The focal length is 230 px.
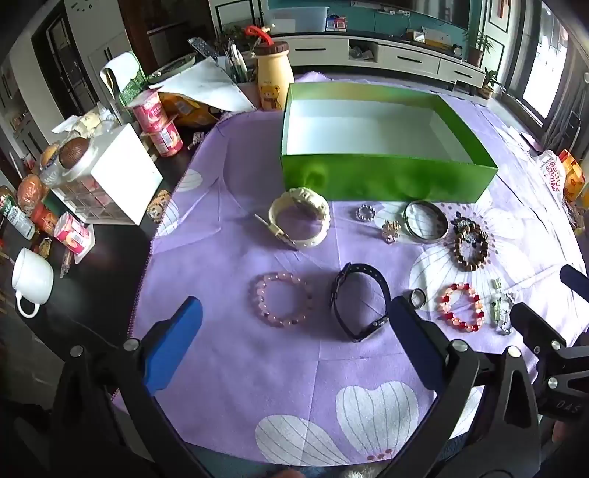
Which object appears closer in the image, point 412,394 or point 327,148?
point 412,394

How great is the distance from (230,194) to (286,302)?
0.157m

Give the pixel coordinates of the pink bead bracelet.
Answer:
[283, 303]

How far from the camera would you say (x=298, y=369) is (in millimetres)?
175

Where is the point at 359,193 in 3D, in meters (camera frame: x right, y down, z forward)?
(0.076, -0.046, 0.253)

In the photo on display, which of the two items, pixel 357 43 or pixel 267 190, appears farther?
pixel 357 43

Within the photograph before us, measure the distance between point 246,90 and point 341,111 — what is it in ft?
0.615

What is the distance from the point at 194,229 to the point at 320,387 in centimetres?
22.4

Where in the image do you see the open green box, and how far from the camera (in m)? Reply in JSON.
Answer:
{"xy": [383, 180], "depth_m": 0.232}

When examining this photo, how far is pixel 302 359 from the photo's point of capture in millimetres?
180

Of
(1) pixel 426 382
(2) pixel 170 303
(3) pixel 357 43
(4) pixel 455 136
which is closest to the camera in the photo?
(1) pixel 426 382

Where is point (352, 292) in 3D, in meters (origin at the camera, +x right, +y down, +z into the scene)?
(0.056, 0.058, 0.210)

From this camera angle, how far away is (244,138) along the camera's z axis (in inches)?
13.80

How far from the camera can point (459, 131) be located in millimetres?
260

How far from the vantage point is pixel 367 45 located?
1318 millimetres

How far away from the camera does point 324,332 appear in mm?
191

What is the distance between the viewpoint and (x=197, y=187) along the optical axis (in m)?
0.298

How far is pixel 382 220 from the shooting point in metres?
0.249

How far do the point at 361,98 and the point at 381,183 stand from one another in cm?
20.2
